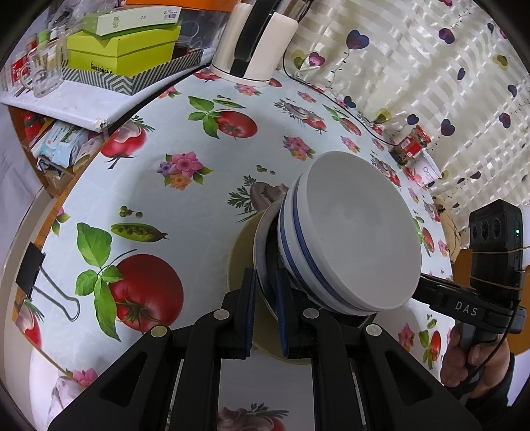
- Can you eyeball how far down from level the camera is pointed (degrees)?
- 53°
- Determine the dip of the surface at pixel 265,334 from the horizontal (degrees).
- 1°
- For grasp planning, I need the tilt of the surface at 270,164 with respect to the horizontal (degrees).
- 0°
